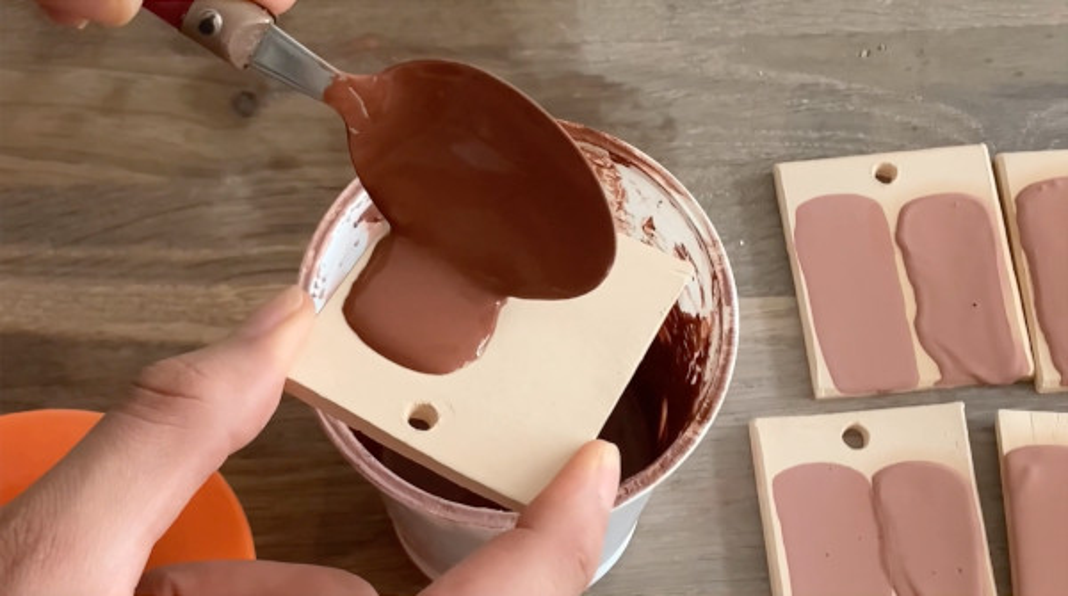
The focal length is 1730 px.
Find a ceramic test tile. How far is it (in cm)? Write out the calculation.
Pixel: (504, 385)
Edge pixels: (308, 402), (689, 278)
Size in the image = √((689 - 308)² + (402 - 278)²) = 401 px
True size ≈ 8.5 cm
Distance = focal length · true size / size in the image = 1730 · 8.5 / 401 = 36.7 cm
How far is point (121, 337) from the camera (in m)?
0.467
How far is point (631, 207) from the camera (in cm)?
41.9
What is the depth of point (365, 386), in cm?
36.5
